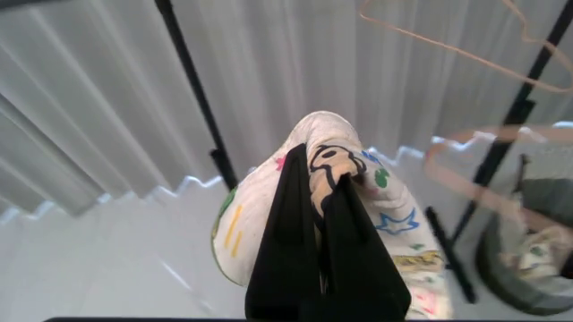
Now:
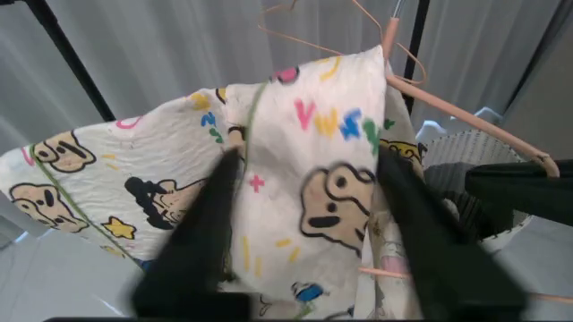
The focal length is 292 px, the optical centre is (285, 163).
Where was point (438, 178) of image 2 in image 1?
[535, 194]
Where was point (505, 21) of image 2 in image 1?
out of view
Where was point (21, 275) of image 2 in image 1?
[105, 232]
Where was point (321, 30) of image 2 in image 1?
[416, 17]
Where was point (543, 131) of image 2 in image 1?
out of view
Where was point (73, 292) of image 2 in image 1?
[146, 255]
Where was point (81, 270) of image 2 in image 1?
[152, 236]
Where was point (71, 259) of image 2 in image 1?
[145, 224]
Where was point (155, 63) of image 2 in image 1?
[237, 45]
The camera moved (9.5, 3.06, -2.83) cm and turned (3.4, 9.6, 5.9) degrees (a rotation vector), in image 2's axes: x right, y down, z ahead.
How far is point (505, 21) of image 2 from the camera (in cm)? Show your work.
Same point in image 1: out of view, so can't triangulate
Depth ~ 140.8 cm
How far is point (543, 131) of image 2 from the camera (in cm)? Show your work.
Same point in image 1: out of view, so can't triangulate
Depth ~ 144.1 cm
